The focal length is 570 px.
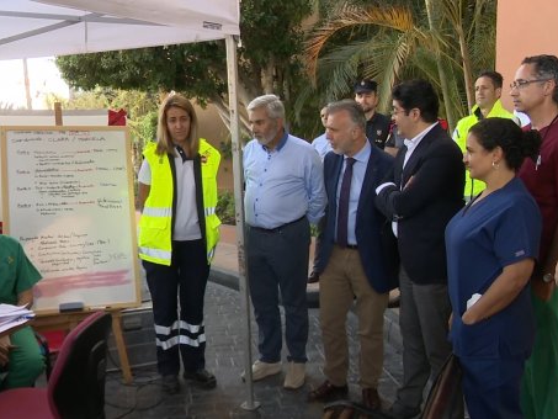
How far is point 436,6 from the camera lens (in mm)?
7024

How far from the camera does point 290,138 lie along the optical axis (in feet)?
12.9

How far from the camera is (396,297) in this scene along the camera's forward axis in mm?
5446

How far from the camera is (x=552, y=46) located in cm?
421

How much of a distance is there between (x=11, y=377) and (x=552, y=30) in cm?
429

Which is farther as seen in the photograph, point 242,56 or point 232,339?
point 242,56

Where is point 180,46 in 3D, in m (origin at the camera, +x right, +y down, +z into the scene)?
(-1.61, -2.68, 9.38)

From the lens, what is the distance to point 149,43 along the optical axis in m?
4.69

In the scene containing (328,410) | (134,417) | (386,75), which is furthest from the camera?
(386,75)

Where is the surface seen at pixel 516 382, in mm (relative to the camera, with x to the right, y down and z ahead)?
(997, 725, 2377)

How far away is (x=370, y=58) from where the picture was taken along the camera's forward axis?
7628 millimetres

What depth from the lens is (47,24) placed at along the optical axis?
447 cm

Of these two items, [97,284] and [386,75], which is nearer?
[97,284]

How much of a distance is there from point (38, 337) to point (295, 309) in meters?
1.65

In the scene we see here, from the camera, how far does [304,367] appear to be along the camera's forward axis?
4.10 meters

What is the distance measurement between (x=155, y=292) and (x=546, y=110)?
264 centimetres

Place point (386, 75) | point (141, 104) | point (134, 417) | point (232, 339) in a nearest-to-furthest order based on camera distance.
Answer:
point (134, 417) → point (232, 339) → point (386, 75) → point (141, 104)

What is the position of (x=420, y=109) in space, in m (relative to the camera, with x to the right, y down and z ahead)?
(0.74, -0.53, 2.98)

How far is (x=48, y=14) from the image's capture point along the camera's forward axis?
4.31m

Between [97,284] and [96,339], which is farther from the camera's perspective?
[97,284]

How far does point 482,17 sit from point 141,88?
19.6 ft

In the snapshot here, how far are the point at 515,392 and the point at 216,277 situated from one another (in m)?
5.48

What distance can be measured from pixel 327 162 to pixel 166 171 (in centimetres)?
107
